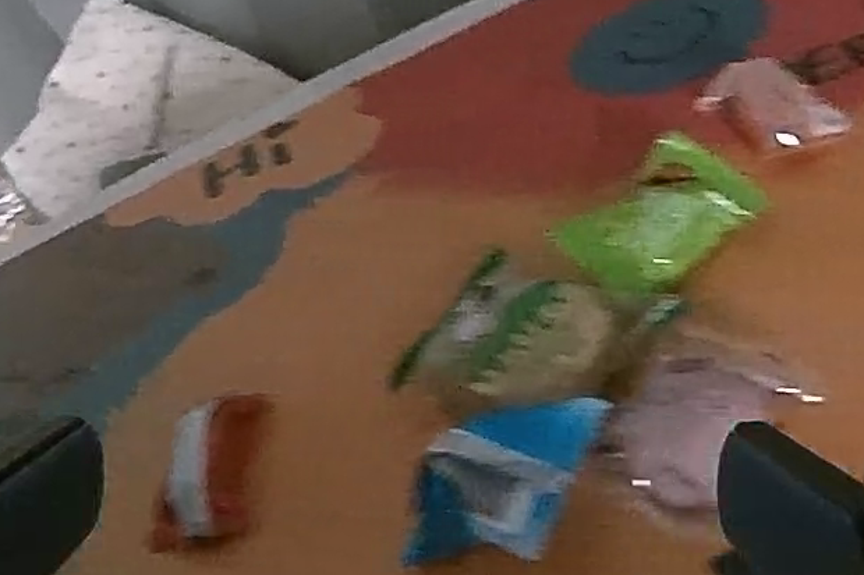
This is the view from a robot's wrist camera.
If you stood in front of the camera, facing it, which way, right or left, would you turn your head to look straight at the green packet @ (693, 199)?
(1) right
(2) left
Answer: 2
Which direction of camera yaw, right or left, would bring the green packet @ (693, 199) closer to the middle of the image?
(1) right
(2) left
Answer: 1
